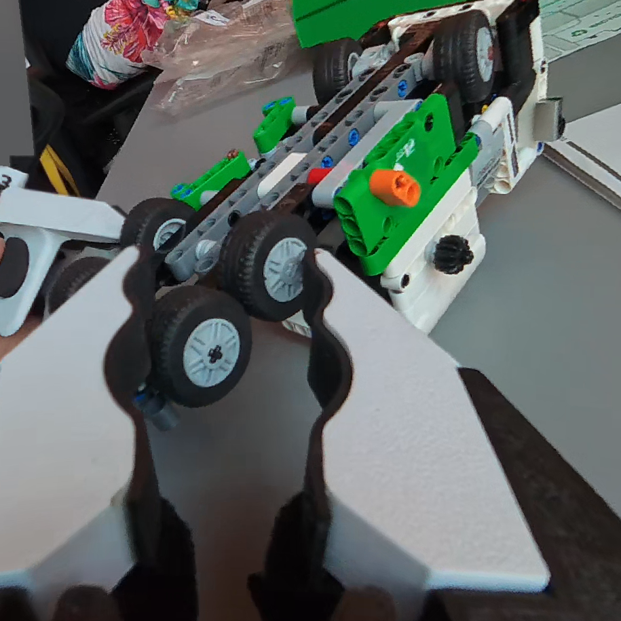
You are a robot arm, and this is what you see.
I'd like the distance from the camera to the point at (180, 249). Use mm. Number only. 168
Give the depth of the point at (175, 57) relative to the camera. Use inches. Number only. 21.5
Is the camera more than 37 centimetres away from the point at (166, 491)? nope
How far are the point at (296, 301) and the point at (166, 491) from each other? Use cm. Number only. 10.9
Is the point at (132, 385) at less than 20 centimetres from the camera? yep
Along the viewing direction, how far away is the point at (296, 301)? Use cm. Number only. 15.7
